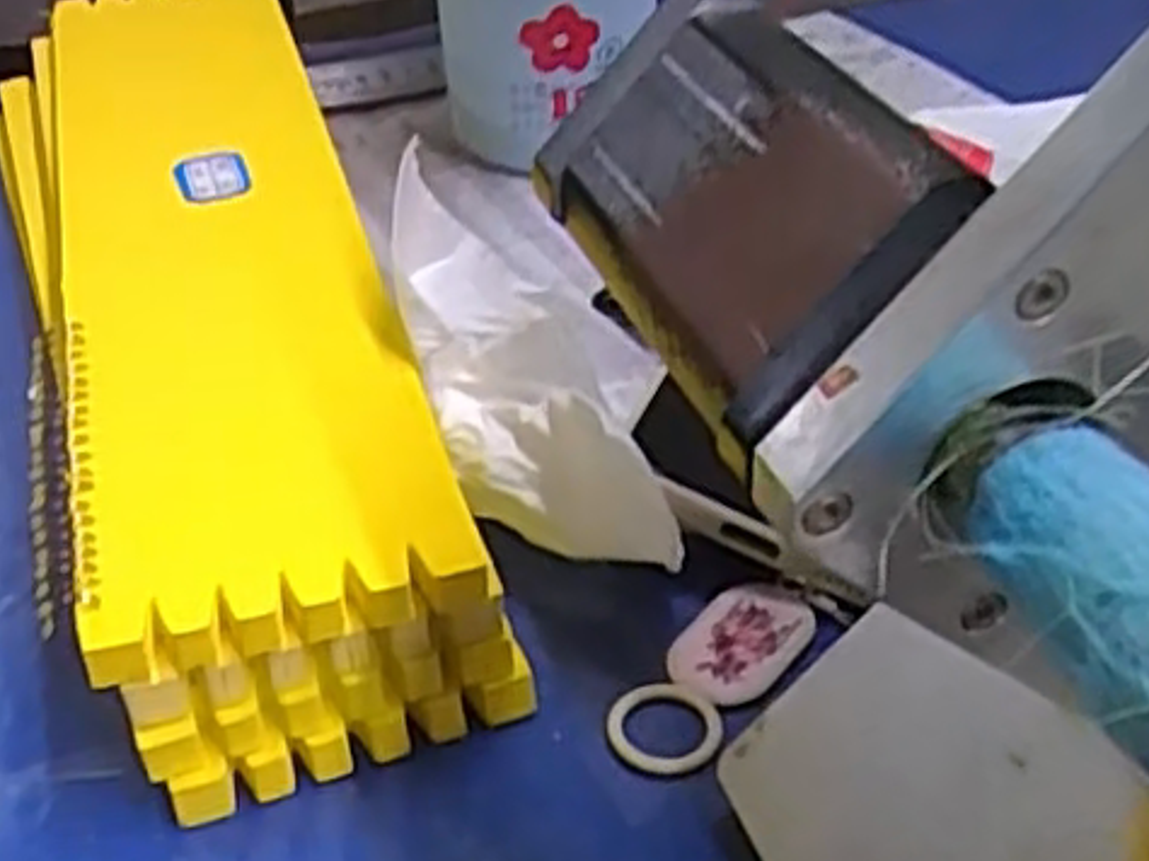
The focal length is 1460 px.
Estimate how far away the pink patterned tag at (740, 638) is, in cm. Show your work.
Opposite edges: (789, 591), (694, 693)
True size ≈ 3.1 cm
Size in pixels = √((789 − 694)² + (693 − 591)²) = 139 px
Depth = focal length × true size ÷ size in pixels = 1460 × 3.1 ÷ 139 = 32.6 cm
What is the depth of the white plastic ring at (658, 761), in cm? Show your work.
Opposite edges: (604, 730), (723, 730)
True size ≈ 2.6 cm
Size in pixels = 723 − 604 = 119 px
Depth = focal length × true size ÷ size in pixels = 1460 × 2.6 ÷ 119 = 31.9 cm
